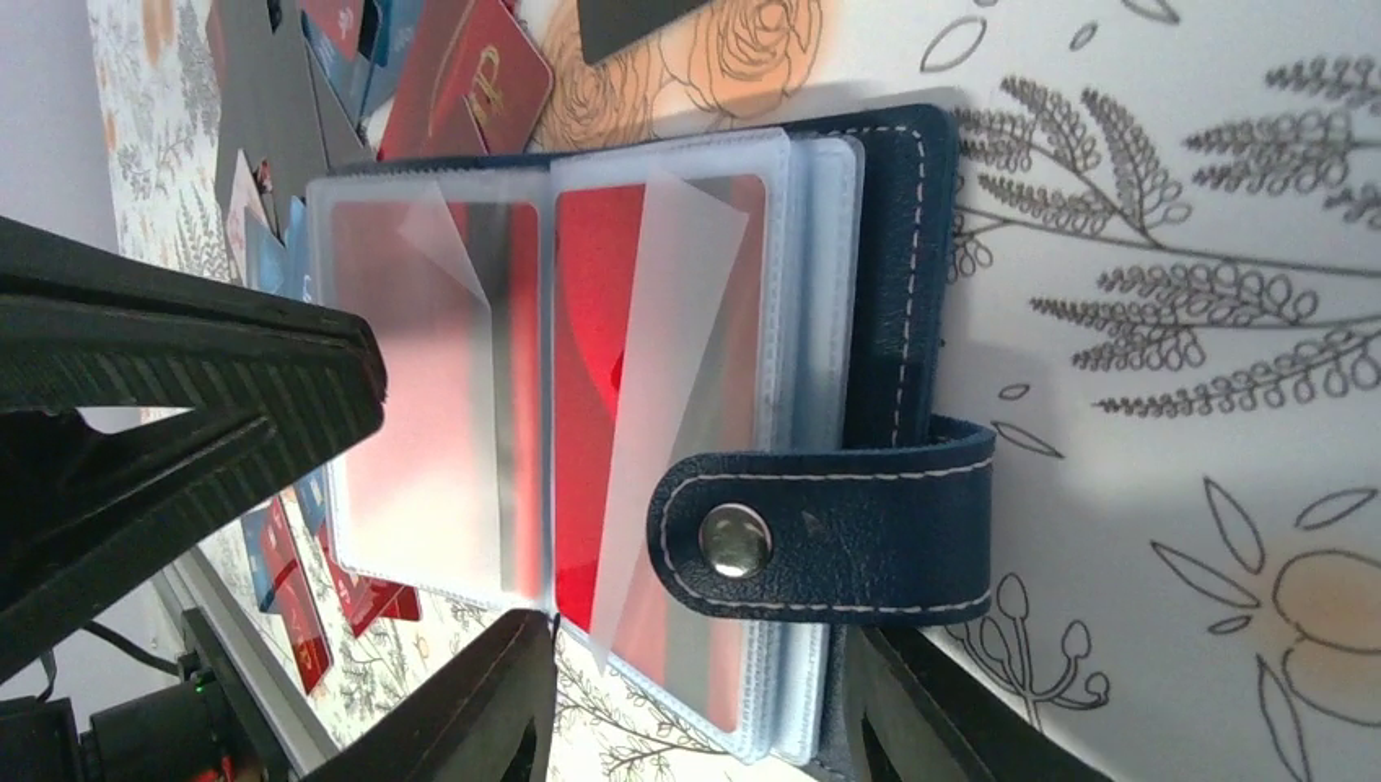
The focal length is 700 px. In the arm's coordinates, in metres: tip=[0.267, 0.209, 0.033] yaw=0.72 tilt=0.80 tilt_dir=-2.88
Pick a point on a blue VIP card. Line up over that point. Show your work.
Blue VIP card: at (251, 544)
Where the gripper would land: (761, 619)
Error right in the image: about -0.362 m
Error up in the image: about -0.073 m, after correcting for the viewing angle (in raw pixels, the point is above the landing spot)
Image right, in the arm's axes = (cos(yaw), sin(yaw)) = (cos(0.72), sin(0.72)) = (0.752, 0.659)
Image up, in the arm's axes = (-sin(yaw), cos(yaw)) = (-0.659, 0.752)
Move = error right * image right + error up * image up = -0.362 * (0.752, 0.659) + (-0.073) * (-0.659, 0.752) = (-0.224, -0.293) m
New position = tip + move = (0.267, 0.209) + (-0.224, -0.293) = (0.043, -0.084) m
Distance to move = sqrt((-0.224)^2 + (-0.293)^2) = 0.369 m
Lined up already (within 0.02 m)? 0.369 >= 0.02, so no
